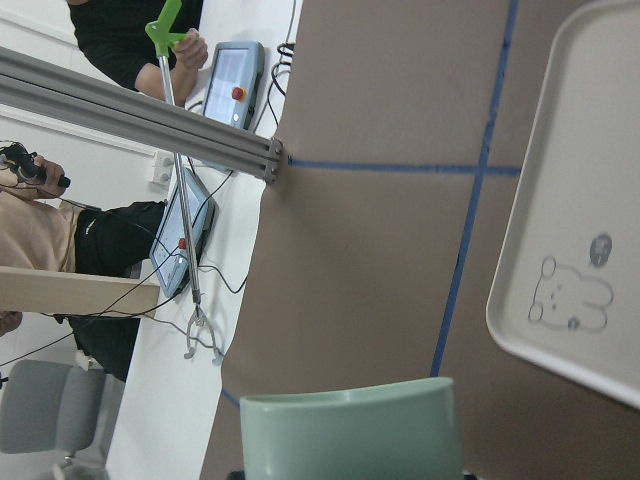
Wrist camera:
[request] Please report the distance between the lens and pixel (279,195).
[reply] 0.80 m or so.
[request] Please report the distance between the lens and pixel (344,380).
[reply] 0.60 m or so.
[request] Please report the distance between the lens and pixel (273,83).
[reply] 1.06 m or so.
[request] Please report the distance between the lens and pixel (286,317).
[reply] 0.71 m or so.
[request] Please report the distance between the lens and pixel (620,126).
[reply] 0.41 m or so.
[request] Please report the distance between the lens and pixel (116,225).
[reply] 1.55 m or so.
